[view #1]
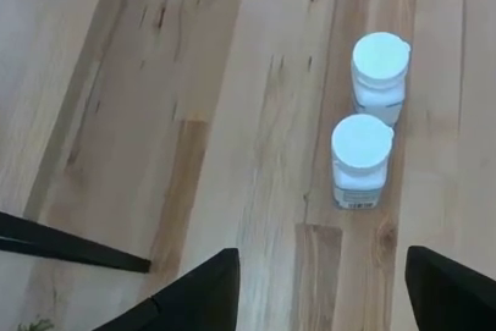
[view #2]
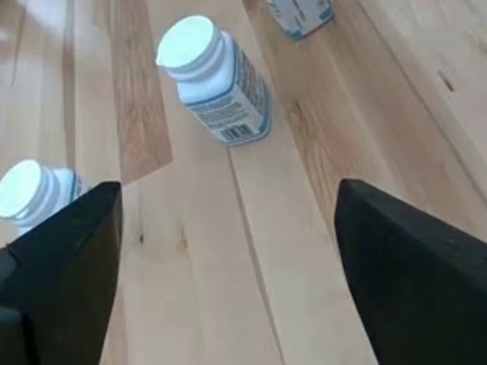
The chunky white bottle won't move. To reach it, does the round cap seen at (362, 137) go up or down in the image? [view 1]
up

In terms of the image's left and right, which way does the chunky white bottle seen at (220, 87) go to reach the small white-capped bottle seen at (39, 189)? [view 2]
left

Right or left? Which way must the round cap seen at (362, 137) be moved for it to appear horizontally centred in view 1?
left

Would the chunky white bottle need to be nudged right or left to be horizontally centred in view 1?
left

